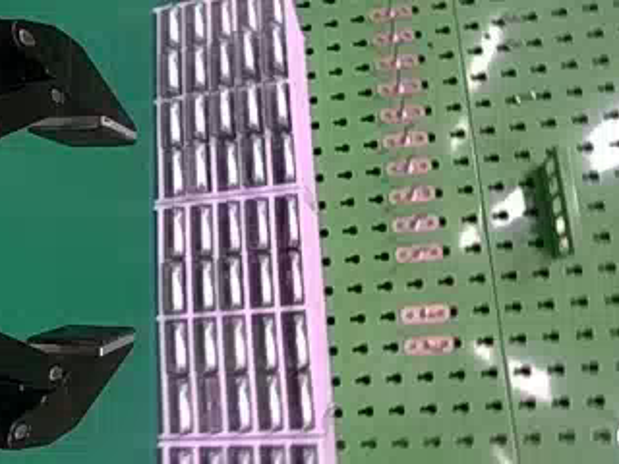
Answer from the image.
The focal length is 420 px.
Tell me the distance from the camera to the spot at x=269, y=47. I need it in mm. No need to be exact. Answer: 601
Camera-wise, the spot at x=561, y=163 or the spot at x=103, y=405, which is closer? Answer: spot at x=103, y=405
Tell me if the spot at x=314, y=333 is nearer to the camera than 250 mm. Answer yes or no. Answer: no
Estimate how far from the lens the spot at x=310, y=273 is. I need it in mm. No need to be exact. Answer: 615
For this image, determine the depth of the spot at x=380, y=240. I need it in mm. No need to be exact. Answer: 710
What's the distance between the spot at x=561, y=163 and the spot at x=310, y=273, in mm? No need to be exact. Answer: 404
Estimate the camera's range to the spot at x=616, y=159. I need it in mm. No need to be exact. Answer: 670
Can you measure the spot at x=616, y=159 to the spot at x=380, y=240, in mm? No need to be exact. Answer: 404
